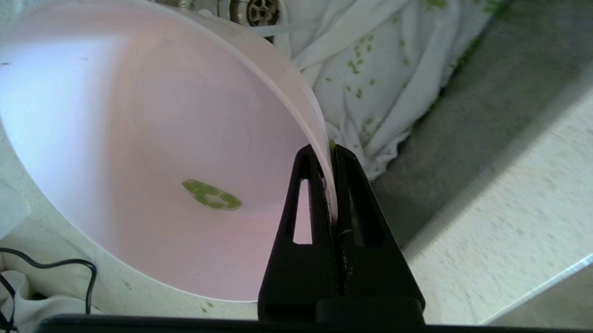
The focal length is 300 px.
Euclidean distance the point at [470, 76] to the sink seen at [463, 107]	4cm
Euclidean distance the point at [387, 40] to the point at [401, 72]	5cm
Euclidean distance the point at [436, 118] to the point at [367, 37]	15cm
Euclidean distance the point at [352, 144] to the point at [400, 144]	7cm
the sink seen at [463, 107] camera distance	39cm
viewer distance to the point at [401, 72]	40cm
